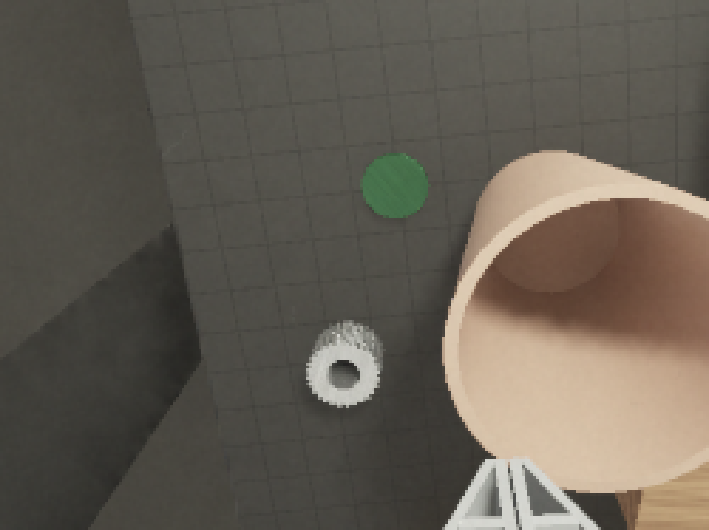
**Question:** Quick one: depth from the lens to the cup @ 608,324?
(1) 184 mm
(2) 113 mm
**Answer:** (1) 184 mm

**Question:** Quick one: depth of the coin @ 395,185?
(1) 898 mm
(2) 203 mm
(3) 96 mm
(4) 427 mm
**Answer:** (2) 203 mm

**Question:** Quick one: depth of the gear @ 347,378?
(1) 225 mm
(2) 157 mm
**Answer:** (1) 225 mm

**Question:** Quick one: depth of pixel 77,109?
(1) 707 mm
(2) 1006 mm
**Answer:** (2) 1006 mm

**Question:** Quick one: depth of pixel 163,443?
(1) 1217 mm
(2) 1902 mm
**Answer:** (1) 1217 mm

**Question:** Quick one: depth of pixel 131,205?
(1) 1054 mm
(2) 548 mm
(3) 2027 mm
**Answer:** (1) 1054 mm

